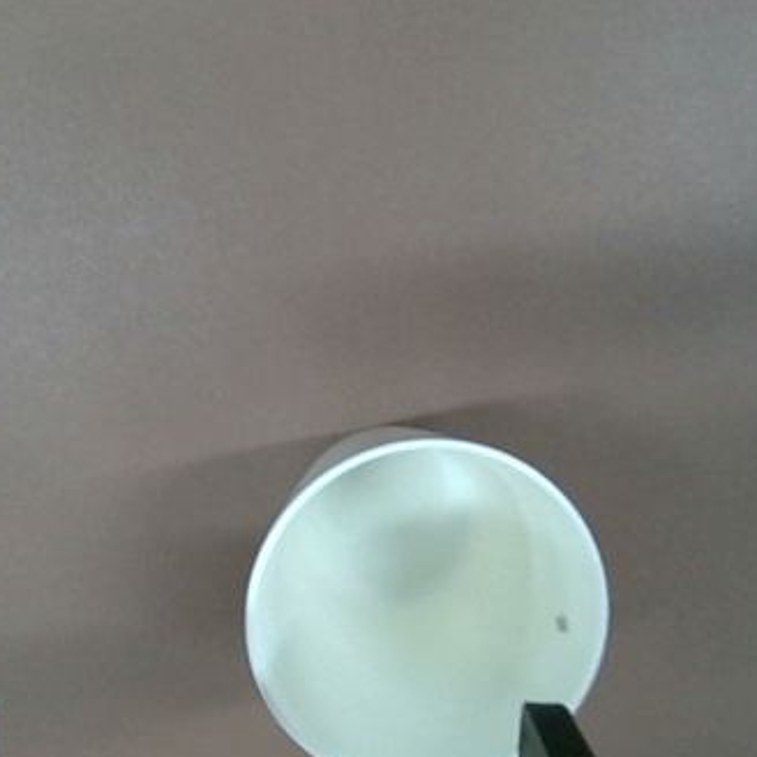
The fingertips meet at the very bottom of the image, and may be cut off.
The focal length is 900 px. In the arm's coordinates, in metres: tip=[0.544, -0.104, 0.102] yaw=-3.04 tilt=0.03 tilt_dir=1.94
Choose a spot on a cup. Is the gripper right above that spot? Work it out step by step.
Cup: at (430, 582)
Where the gripper would land: (263, 689)
Offset right in the picture ≈ 0.047 m
Offset up in the picture ≈ -0.002 m
Picture right, in the arm's axes = (cos(yaw), sin(yaw)) = (cos(-3.04), sin(-3.04)) = (-0.995, -0.101)
Picture up, in the arm's axes = (-sin(yaw), cos(yaw)) = (0.101, -0.995)
Move = offset right · picture right + offset up · picture up = 0.047 · (-0.995, -0.101) + (-0.002) · (0.101, -0.995) = (-0.047, -0.003) m
Target = tip + move = (0.544, -0.104) + (-0.047, -0.003) = (0.497, -0.107) m
Length of the move = √((-0.047)² + (-0.003)²) = 0.047 m
Lined up (within 0.02 m)? 0.047 ≥ 0.02, so no
